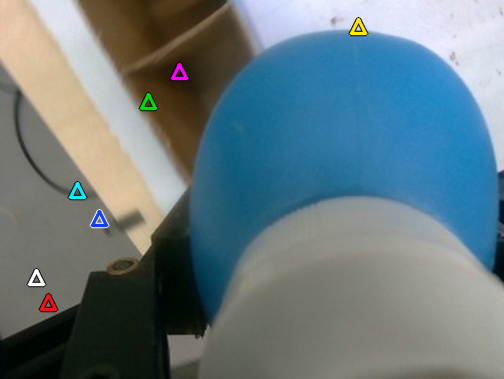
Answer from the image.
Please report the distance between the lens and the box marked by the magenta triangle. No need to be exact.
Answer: 0.4 metres
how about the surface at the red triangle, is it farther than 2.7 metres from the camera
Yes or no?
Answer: no
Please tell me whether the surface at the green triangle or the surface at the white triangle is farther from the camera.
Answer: the surface at the white triangle
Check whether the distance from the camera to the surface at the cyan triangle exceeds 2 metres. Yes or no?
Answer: no
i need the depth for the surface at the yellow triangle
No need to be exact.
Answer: 0.4 metres
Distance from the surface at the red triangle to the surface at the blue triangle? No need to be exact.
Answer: 0.5 metres
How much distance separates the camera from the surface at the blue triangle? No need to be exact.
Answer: 1.3 metres
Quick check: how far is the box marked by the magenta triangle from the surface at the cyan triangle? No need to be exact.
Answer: 1.1 metres
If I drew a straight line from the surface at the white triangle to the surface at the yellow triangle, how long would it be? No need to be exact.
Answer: 1.5 metres
